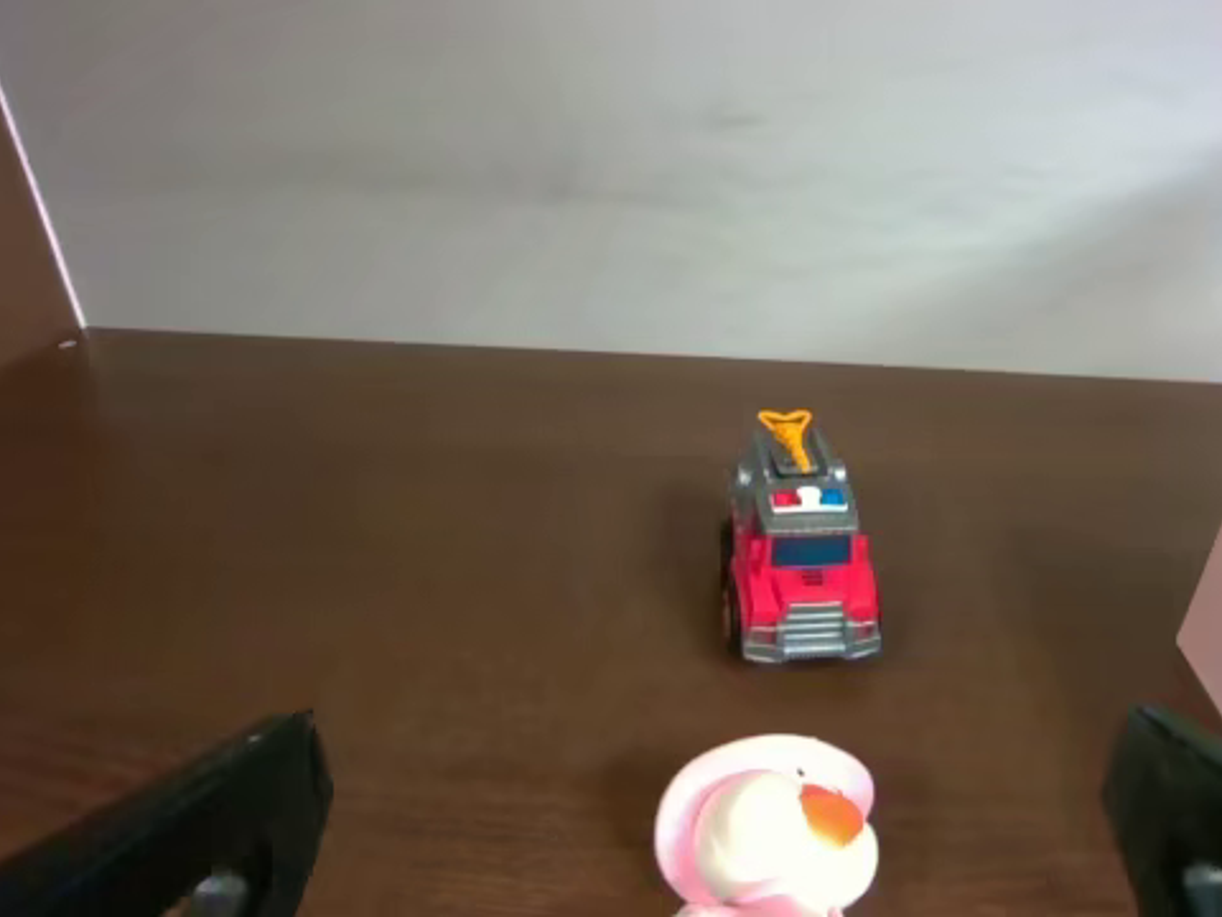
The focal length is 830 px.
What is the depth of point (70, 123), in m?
0.585
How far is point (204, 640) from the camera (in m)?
0.352
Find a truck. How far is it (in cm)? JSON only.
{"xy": [798, 569], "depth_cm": 33.5}
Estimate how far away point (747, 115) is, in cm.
54.5
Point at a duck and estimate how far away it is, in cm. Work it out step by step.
Pixel: (762, 831)
Endpoints: (655, 826), (871, 826)
Size in the image = 871 − 655 = 216 px
Real size ≈ 6.4 cm
Distance = focal length × real size ÷ size in the image = 830 × 6.4 ÷ 216 = 24.6 cm
